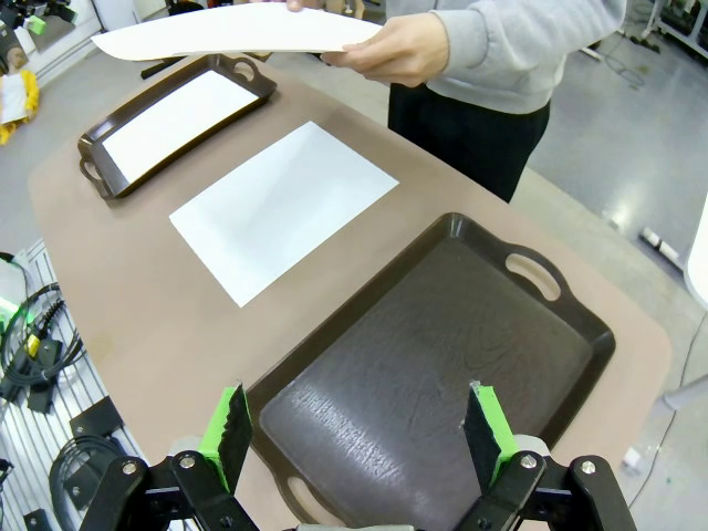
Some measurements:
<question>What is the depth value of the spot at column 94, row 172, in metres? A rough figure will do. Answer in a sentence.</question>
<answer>It's roughly 0.66 m from the lens.</answer>
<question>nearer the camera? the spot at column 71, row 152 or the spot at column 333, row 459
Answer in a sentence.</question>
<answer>It's the spot at column 333, row 459.</answer>
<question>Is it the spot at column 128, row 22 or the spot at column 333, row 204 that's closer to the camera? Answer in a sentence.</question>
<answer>I'd say the spot at column 333, row 204.</answer>
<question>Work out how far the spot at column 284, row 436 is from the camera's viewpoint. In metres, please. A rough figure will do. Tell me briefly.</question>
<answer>About 0.42 m.</answer>
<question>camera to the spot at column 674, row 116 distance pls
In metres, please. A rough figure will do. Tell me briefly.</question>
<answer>Close to 2.08 m.</answer>
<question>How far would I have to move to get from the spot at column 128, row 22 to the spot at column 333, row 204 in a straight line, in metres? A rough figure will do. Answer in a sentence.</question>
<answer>My estimate is 3.48 m.</answer>
